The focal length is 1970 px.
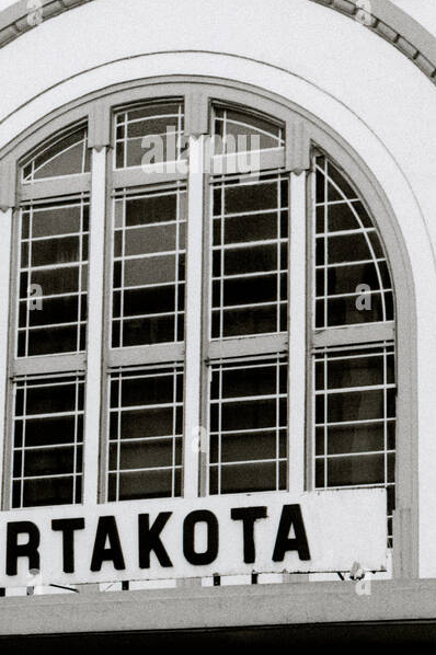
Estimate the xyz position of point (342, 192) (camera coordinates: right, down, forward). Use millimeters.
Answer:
(1355, -1473, 21463)

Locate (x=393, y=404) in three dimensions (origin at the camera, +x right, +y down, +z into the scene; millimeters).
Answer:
(1823, 798, 20573)

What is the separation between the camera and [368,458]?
807 inches

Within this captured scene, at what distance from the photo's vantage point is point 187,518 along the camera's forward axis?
1707cm

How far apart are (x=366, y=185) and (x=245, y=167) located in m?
1.45

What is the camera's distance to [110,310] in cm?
2177

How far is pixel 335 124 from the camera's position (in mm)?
21511

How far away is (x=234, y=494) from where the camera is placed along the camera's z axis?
18.3 m

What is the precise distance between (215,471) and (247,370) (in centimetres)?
113

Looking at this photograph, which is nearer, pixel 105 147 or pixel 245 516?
pixel 245 516

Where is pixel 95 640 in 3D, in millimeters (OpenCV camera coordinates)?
(-1069, 2728, 17440)

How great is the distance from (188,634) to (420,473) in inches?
155

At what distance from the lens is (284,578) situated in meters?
19.9

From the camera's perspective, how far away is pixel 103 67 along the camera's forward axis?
22.6 meters

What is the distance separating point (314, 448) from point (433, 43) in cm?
459

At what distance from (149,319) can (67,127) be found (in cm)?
261

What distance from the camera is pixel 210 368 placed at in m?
21.3

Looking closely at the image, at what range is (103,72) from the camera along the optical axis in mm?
22556

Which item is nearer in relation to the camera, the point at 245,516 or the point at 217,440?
the point at 245,516

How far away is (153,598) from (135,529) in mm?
646

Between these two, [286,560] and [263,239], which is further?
[263,239]
